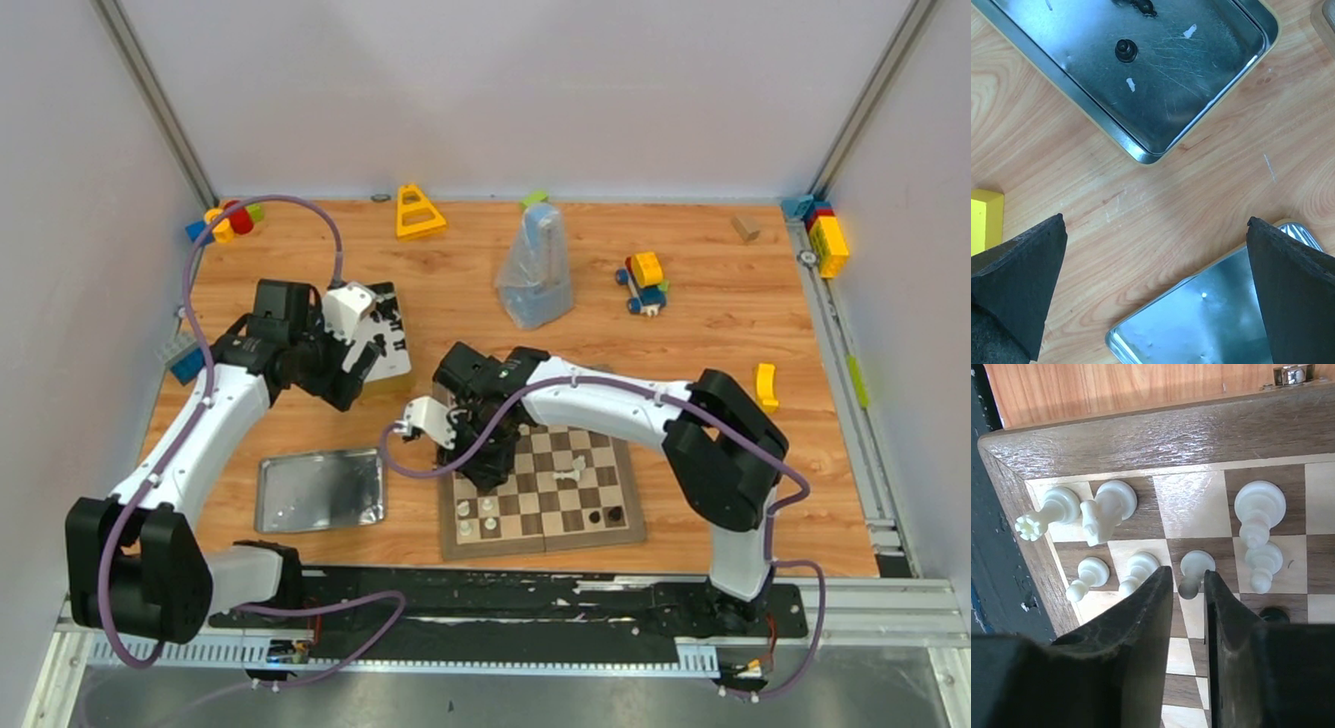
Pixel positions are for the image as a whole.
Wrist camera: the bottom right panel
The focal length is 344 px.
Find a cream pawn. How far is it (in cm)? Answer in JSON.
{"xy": [1194, 563], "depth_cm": 15.5}
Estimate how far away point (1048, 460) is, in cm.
15.2
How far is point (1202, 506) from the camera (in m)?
0.144
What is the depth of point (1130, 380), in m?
0.151
